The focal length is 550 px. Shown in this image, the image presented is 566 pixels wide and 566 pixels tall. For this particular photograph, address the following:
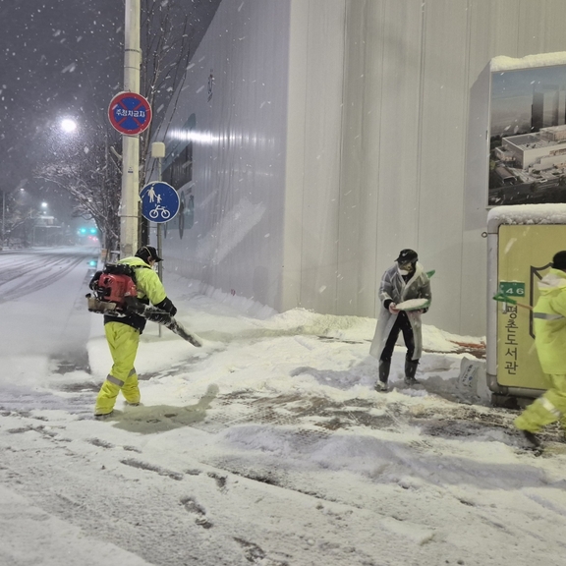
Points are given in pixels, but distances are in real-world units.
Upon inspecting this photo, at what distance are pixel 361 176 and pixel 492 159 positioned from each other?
2437mm

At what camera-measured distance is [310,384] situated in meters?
6.58

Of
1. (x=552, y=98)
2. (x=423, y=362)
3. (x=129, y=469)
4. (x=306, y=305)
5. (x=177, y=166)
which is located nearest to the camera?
(x=129, y=469)

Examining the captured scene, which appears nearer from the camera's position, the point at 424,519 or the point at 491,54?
the point at 424,519

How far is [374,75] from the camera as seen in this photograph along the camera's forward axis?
35.0 ft

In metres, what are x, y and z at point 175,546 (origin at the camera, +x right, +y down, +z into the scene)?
(-0.58, 1.41, 2.95)

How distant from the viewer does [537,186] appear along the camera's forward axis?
9.55 m

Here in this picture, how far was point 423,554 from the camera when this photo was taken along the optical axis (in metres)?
2.96

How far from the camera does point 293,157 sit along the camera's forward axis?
10952mm

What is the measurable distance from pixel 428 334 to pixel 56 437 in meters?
6.84

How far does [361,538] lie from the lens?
10.1 feet

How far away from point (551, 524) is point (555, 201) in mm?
7289

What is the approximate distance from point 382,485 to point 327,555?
1.01m

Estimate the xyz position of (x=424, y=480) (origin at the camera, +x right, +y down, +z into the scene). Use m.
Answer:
(1.00, 1.40, 3.94)

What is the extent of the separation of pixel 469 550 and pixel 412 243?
791 cm

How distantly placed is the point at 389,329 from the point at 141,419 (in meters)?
2.96

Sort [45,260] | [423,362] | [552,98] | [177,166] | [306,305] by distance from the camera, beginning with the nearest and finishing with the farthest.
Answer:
[423,362]
[552,98]
[306,305]
[177,166]
[45,260]

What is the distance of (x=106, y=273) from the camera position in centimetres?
520

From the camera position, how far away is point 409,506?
352cm

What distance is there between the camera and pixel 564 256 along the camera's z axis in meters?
4.52

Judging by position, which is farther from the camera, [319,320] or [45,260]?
[45,260]

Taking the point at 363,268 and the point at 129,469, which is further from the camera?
the point at 363,268

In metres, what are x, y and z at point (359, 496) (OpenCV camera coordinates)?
(0.50, 1.40, 3.63)
